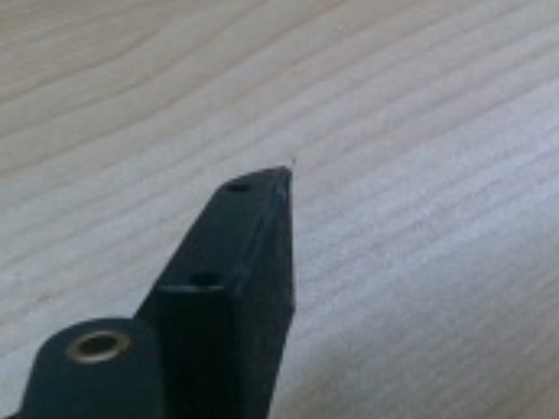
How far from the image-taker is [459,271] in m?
0.126

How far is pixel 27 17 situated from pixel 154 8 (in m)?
0.028

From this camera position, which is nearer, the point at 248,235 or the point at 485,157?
the point at 248,235

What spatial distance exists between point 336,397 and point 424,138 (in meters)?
0.055

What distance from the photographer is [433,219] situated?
131 millimetres

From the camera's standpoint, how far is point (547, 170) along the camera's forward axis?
13.4 centimetres

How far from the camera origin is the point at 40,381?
6.4 cm

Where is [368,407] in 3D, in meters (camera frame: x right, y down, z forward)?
(0.015, 0.033, 0.116)

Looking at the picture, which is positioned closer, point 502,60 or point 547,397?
point 547,397

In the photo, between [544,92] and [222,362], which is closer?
[222,362]

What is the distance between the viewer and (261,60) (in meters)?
0.153

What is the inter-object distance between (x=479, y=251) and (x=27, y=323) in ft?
0.266

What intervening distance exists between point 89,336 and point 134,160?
0.077 m

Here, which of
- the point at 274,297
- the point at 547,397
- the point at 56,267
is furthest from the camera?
the point at 56,267

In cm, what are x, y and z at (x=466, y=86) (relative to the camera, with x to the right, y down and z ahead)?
(4.0, -2.6, 14.5)

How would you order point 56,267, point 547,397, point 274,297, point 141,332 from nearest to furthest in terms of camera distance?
point 141,332, point 274,297, point 547,397, point 56,267

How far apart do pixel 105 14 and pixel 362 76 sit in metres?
0.061

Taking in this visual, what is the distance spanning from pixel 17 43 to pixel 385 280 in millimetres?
97

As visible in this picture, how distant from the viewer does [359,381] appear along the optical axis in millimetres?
118

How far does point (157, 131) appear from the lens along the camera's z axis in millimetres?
147

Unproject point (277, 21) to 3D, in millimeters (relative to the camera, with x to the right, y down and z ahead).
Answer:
(0, -42, 158)

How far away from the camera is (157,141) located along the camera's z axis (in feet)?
0.478

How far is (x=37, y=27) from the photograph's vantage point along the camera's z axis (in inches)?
6.44
